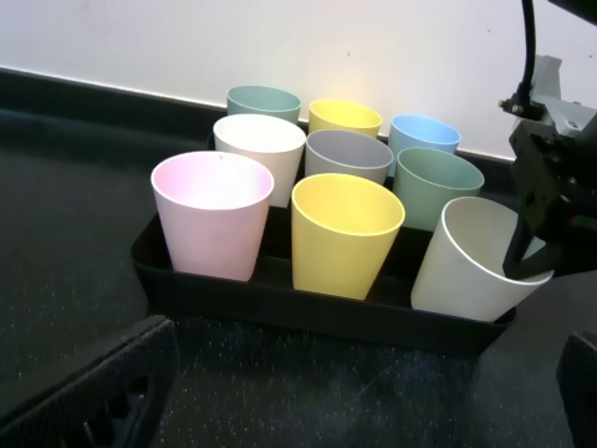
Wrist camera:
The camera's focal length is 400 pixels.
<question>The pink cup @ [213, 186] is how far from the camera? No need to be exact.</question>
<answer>About 30 centimetres.</answer>
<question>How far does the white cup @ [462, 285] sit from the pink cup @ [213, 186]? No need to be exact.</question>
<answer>About 19 centimetres.</answer>
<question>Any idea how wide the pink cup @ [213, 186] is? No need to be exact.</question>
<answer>About 7 centimetres.</answer>
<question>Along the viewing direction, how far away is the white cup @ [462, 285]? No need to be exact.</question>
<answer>About 25 centimetres.</answer>
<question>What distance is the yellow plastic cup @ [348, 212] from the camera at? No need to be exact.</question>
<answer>About 31 centimetres.</answer>
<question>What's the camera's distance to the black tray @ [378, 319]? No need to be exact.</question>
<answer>About 28 centimetres.</answer>
